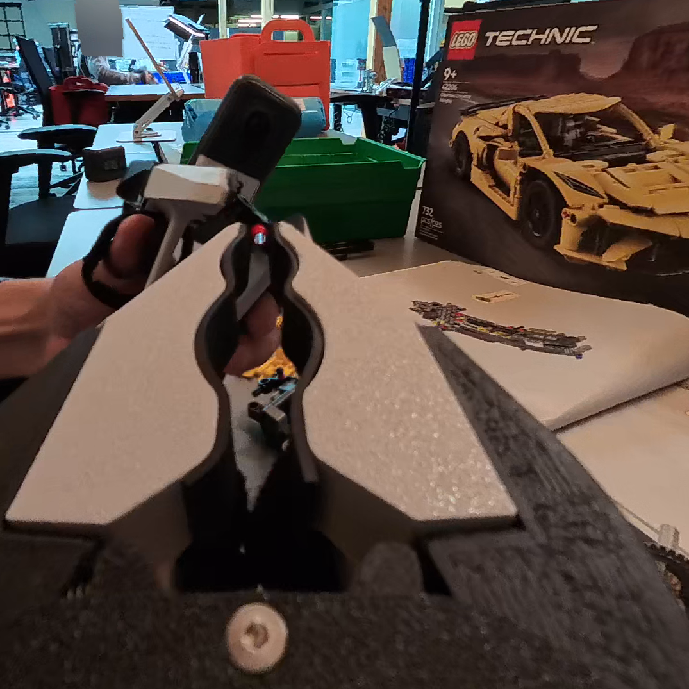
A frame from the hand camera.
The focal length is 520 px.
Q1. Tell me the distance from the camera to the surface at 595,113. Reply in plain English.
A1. Roughly 47.2 cm.

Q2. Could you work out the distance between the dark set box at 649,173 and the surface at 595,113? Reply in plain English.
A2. Around 7.2 cm.

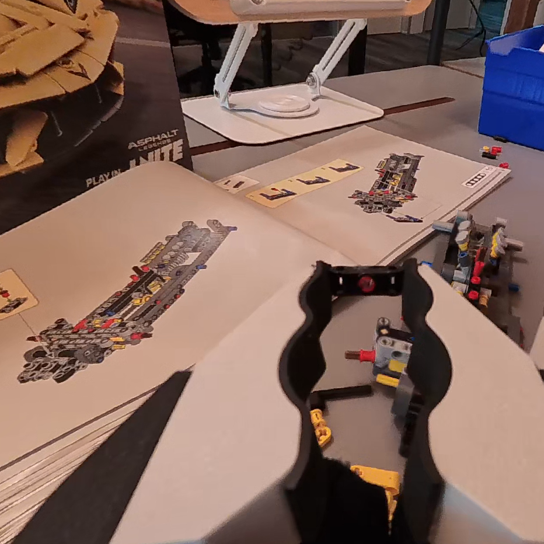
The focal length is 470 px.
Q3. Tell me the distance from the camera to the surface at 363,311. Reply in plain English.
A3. Roughly 29.9 cm.

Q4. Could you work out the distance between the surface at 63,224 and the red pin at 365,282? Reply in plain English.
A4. Around 28.5 cm.

